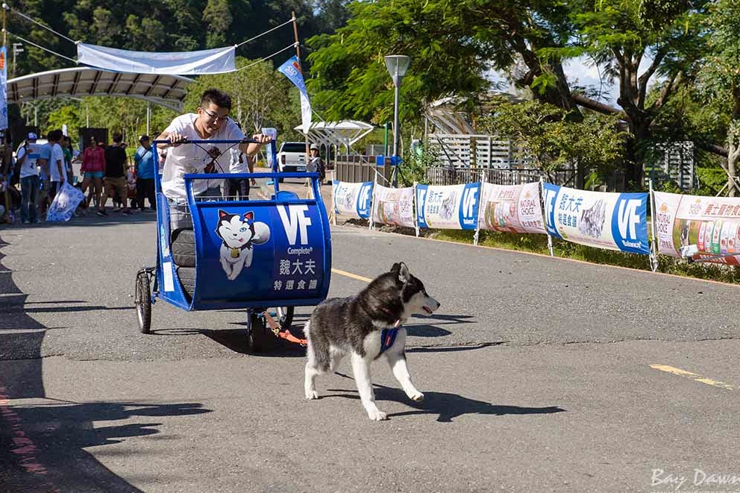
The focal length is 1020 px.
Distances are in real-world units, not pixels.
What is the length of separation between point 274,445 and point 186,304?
2.88m

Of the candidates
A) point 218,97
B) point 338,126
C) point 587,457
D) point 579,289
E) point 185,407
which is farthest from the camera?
point 338,126

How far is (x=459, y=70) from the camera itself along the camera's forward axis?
30.6 metres

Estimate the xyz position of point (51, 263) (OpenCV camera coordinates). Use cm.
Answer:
(-461, 25, 1471)

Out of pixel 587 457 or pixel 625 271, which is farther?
pixel 625 271

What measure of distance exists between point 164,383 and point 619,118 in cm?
2529

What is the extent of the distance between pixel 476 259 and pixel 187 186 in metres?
9.27

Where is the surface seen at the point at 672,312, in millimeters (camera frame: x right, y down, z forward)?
(3267, 717, 10985)

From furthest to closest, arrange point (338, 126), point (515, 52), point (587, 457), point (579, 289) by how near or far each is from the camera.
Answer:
1. point (338, 126)
2. point (515, 52)
3. point (579, 289)
4. point (587, 457)

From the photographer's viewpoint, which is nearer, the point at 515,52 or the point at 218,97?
the point at 218,97

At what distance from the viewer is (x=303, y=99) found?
114 ft

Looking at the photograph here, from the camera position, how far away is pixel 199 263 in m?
7.81

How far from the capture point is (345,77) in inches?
1264

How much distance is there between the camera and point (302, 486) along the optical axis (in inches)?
191

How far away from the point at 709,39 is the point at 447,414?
16.9 meters

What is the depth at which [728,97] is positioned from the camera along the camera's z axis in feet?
67.4

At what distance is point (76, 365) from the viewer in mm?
7812

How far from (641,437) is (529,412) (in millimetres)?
842

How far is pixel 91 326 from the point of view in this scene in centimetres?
953

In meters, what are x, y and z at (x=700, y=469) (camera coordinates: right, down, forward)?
(1.68, 1.13, 5.17)

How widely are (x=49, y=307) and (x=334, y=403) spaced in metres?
5.05

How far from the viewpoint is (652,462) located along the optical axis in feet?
17.3

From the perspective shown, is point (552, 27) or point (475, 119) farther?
point (475, 119)
